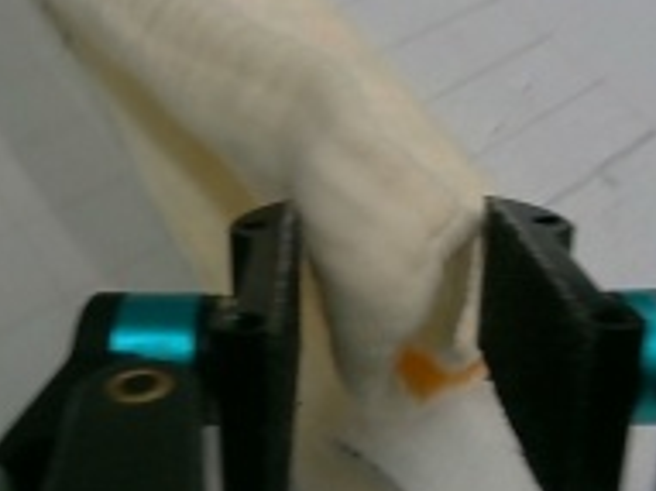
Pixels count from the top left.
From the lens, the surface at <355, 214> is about 12 cm away.
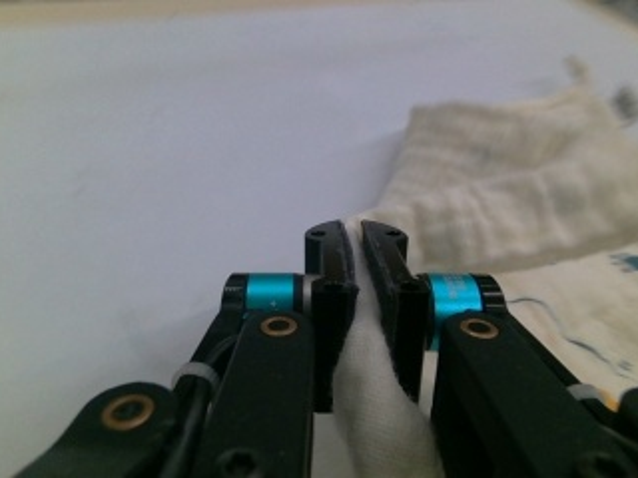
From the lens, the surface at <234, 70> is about 25 cm away.
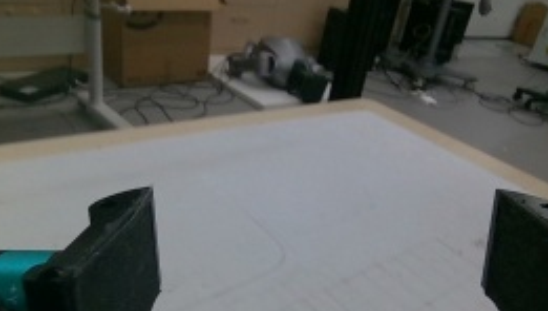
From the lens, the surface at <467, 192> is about 49 cm away.
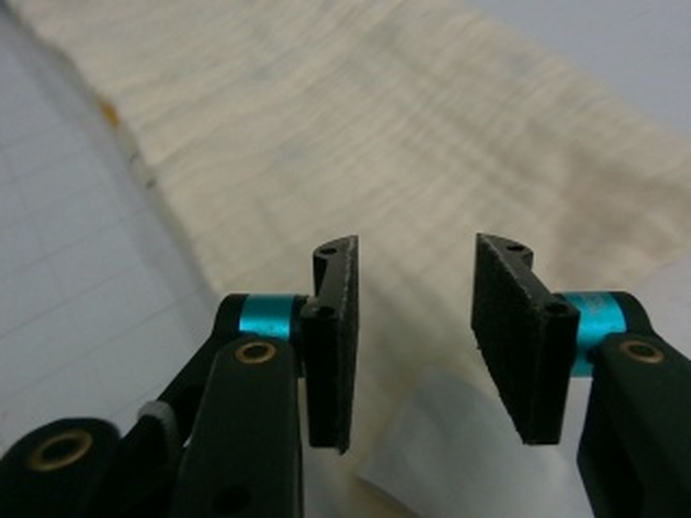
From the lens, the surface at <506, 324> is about 8 cm away.
